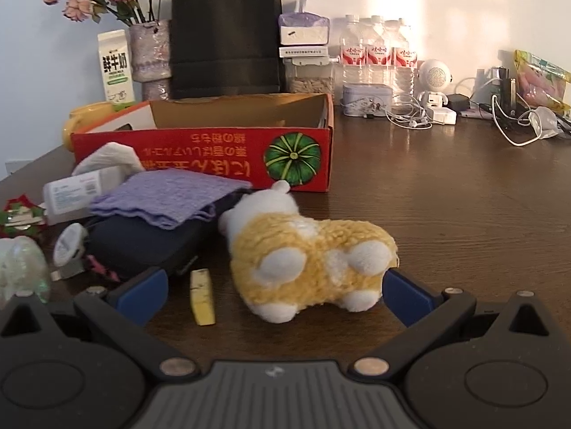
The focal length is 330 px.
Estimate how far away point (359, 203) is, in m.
0.331
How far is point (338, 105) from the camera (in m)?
0.718
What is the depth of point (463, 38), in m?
0.676
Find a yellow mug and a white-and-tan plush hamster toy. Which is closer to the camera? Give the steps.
Yellow mug: at (81, 116), depth ≈ 52.3 cm
White-and-tan plush hamster toy: at (291, 263), depth ≈ 17.1 cm
Comparison: 17.1 < 52.3
Closer to the camera: white-and-tan plush hamster toy
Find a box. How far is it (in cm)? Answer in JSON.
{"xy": [258, 138], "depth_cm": 33.5}
